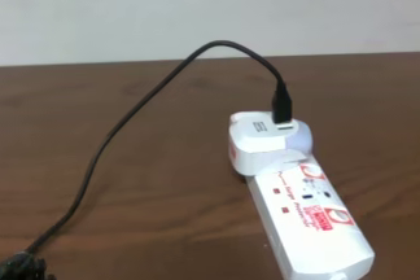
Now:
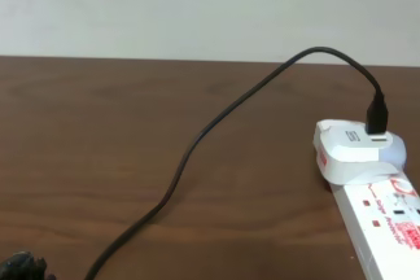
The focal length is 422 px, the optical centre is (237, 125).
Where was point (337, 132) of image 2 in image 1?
[245, 124]
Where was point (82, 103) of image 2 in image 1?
out of view
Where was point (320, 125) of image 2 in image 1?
[233, 117]
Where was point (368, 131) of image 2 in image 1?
[275, 120]
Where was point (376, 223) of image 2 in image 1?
[285, 209]
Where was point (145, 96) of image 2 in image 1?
[56, 103]
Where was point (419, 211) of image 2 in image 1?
[326, 194]
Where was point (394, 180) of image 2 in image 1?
[304, 166]
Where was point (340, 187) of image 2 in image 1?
[251, 177]
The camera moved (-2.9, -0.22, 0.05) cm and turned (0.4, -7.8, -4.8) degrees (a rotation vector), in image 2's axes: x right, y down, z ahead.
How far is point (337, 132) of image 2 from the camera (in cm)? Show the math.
Match in image 1: (245, 124)
Lens distortion: small
Without the rotation = (245, 124) rotated by (-0.4, 7.8, 4.8) degrees = (303, 130)
Disparity in x = 303 - 337 = -34 px
Pixels from centre = 303 - 237 = 66 px
Depth = (focal length · move right - pixels from centre · move ahead) / disparity = (422 · (-2.9) - 66 · 0.05) / (-34) = (-1223.8 - 3.3) / (-34) = -1227.1 / (-34) = 36.1 cm
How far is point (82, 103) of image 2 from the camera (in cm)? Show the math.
Match in image 1: out of view, so can't triangulate
Estimated depth ≈ 49.9 cm
